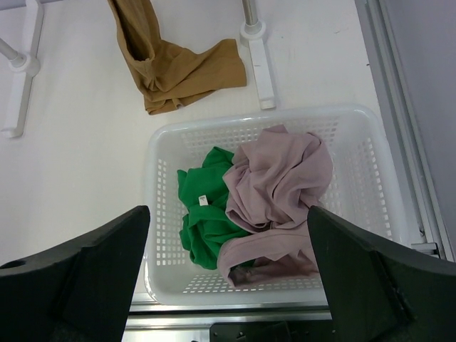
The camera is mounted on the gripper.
**Question:** How far across, left or right, is the mauve garment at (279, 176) from the jaws in inches? Format: JSON Positive means right.
**Answer:** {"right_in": 2.6}

**Question:** Forward gap along the tool axis between gripper tips and the mauve garment in inches? Format: JSON
**Answer:** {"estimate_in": 6.1}

